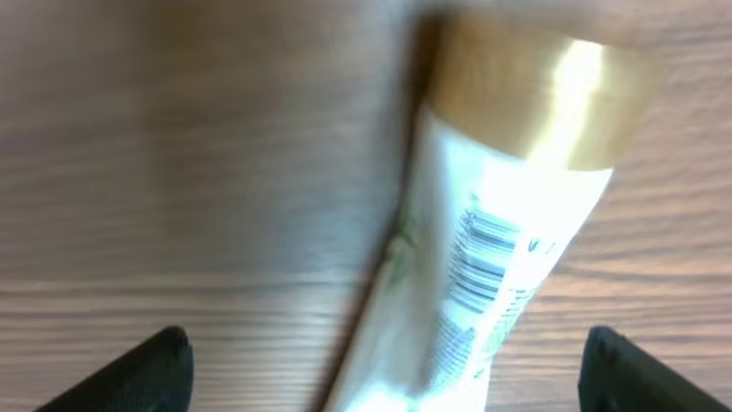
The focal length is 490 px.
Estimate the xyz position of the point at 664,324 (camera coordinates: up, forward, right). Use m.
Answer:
(-0.048, 0.192, 0.120)

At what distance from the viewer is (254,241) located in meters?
0.165

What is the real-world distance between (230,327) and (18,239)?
7.5 centimetres

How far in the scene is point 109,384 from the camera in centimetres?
7.2

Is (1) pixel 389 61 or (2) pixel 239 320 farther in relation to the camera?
(2) pixel 239 320

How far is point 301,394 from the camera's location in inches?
7.81

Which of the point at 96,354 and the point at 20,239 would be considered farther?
the point at 96,354

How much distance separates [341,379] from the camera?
190 millimetres

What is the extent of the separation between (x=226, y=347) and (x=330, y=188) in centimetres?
7.6

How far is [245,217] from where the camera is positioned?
0.528 feet

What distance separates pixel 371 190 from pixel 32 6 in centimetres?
10.8

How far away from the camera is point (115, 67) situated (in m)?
0.137

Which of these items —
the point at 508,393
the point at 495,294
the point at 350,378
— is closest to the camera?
the point at 495,294

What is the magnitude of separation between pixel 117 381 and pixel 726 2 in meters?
0.179

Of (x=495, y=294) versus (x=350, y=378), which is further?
(x=350, y=378)

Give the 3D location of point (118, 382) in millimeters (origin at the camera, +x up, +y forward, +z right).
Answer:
(-26, 73, -36)

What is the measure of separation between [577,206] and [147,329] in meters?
0.152

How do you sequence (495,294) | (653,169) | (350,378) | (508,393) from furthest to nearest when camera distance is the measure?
(508,393)
(350,378)
(653,169)
(495,294)

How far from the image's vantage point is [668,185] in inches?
6.45

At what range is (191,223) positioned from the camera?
16.1cm

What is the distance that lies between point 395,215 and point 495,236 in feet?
0.178

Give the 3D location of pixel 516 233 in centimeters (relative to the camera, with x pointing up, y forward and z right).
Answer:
(-0.6, 11.2, 3.5)

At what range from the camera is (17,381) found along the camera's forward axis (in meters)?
0.187
